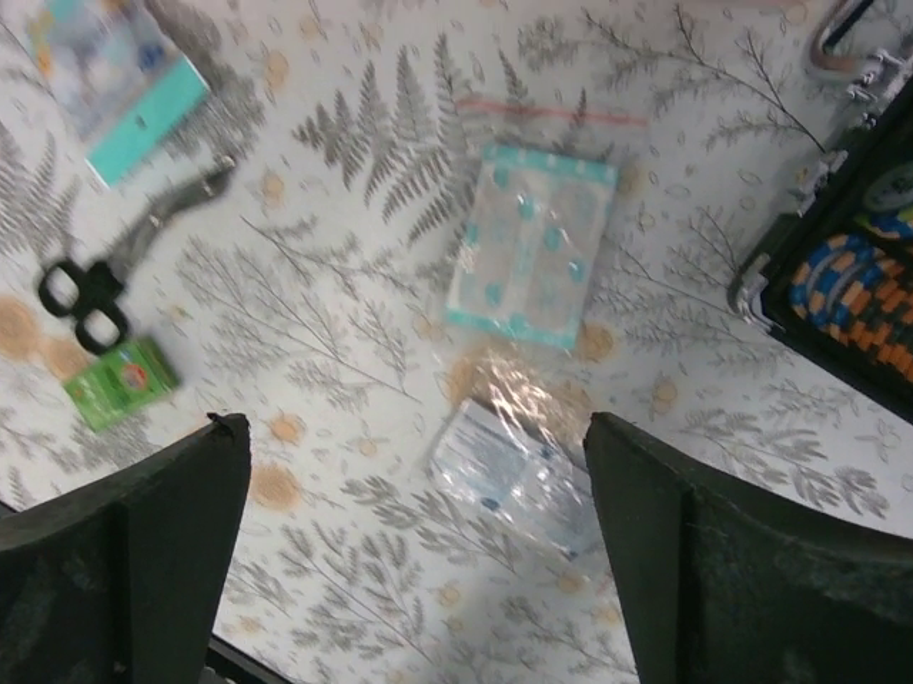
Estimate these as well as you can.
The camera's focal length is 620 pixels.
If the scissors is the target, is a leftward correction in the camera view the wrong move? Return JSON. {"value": "no"}
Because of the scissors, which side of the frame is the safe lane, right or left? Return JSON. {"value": "right"}
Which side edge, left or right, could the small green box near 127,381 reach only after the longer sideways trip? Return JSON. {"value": "right"}
